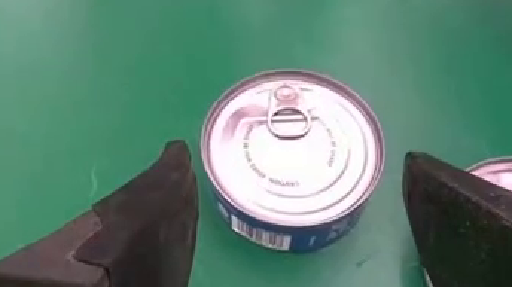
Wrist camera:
depth from camera for the silver-lidded can at (290, 156)
=> Roughly 22.7 centimeters from the viewpoint.
the silver-lidded can at (290, 156) how wide
=> Probably around 8.3 centimeters.
